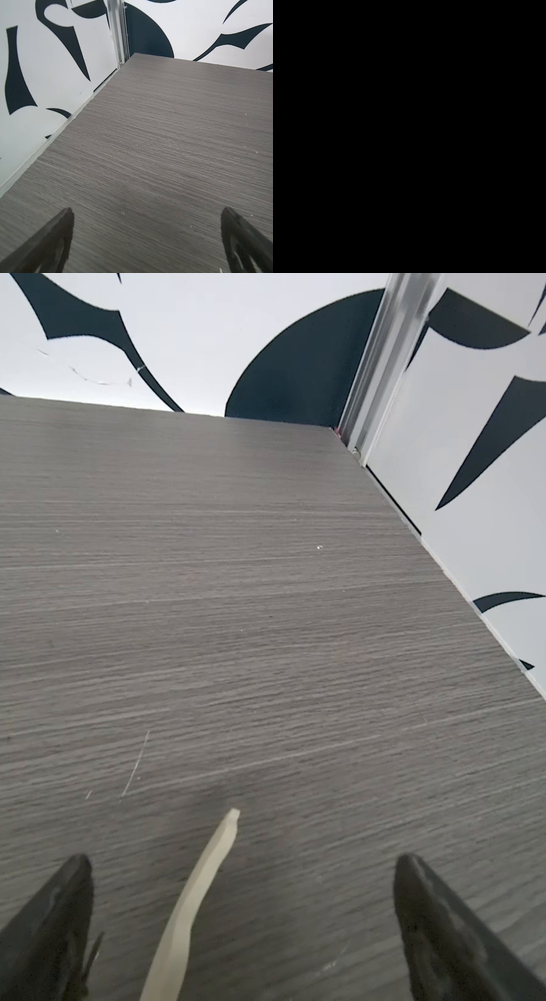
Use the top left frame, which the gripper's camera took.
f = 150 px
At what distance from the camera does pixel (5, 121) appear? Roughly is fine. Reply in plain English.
In camera coordinates, pixel (5, 121) has a depth of 25 cm.

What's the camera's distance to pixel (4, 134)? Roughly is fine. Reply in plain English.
The estimated depth of pixel (4, 134) from the camera is 25 cm.

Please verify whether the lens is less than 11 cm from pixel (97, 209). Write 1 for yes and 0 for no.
0

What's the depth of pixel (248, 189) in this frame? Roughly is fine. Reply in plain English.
Measured from the camera, pixel (248, 189) is 17 cm away.

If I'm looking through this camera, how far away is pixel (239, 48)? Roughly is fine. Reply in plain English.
From where the picture was taken, pixel (239, 48) is about 34 cm away.

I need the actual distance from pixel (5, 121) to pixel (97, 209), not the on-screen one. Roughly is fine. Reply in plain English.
The distance from pixel (5, 121) to pixel (97, 209) is 20 cm.

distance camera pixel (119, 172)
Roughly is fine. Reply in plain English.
The distance between the lens and pixel (119, 172) is 20 cm.

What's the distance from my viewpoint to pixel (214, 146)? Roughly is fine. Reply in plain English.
Looking through the camera, pixel (214, 146) is about 21 cm away.

